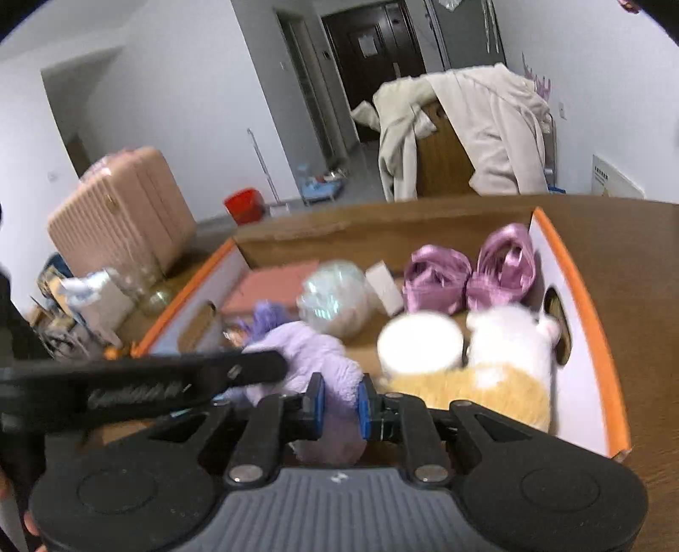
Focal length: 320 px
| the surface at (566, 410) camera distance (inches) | 5.4 |
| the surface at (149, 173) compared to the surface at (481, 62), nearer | surface at (149, 173) |
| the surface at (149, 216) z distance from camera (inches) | 17.5 |
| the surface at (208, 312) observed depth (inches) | 12.0 |
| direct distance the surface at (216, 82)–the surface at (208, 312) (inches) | 108.2 |
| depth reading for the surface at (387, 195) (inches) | 38.9 |
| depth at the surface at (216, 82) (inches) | 80.0 |
